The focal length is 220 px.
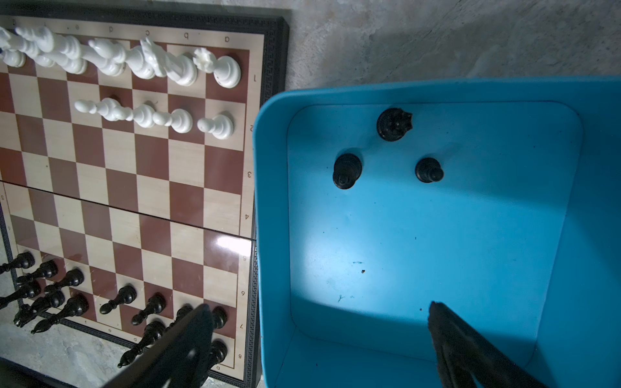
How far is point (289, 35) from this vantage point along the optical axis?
0.494ft

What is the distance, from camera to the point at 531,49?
12.7 centimetres

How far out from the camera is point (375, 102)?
139 millimetres

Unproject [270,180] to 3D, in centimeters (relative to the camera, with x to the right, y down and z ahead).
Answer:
(-2.9, -0.6, 13.2)

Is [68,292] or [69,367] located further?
[69,367]

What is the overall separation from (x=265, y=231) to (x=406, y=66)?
13.1cm

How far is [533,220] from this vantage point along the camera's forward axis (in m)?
0.14

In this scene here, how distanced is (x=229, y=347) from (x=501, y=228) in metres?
0.24

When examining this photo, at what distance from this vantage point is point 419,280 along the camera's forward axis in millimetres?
165

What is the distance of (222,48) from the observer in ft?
0.48

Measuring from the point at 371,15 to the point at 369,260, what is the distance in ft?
0.52

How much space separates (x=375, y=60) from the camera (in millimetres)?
144

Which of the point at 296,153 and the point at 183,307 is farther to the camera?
the point at 183,307

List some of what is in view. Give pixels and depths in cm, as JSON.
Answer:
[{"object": "blue tray", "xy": [266, 168], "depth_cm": 12.3}]

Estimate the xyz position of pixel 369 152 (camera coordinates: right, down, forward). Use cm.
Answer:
(3.5, -2.5, 15.3)

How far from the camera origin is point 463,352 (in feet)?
0.25

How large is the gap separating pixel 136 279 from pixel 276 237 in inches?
6.23

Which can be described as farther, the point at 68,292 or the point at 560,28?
the point at 68,292
